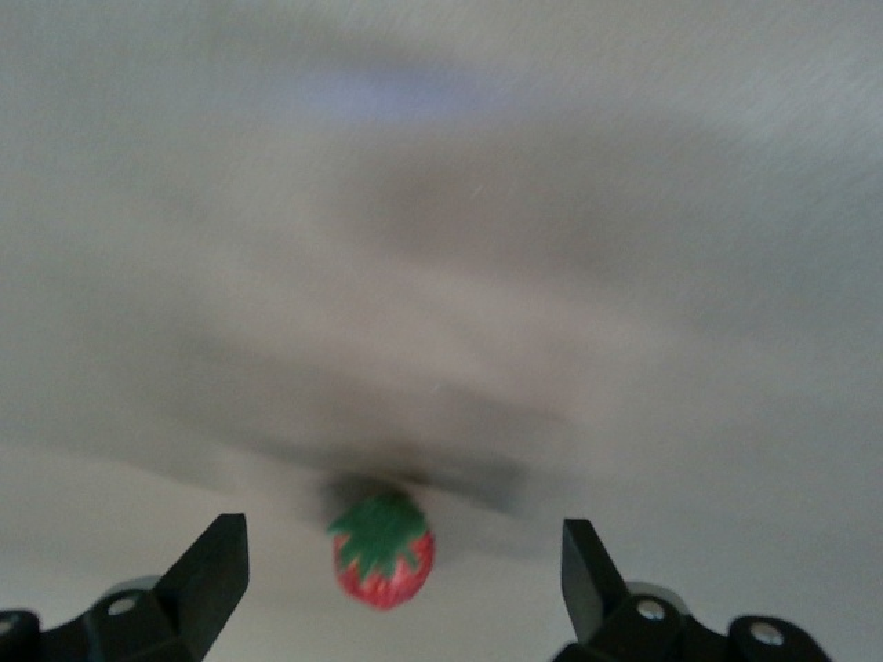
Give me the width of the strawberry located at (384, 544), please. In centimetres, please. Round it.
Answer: The strawberry located at (384, 544): about 3 centimetres.
